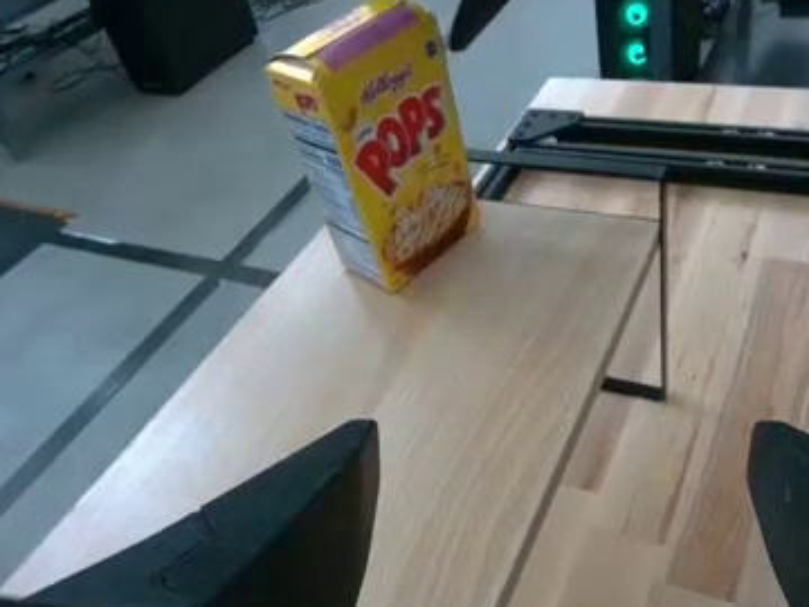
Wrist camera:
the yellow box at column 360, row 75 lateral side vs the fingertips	Left.
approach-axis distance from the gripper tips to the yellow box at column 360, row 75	9 in.
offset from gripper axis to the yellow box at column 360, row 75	Left by 3 in and up by 2 in.
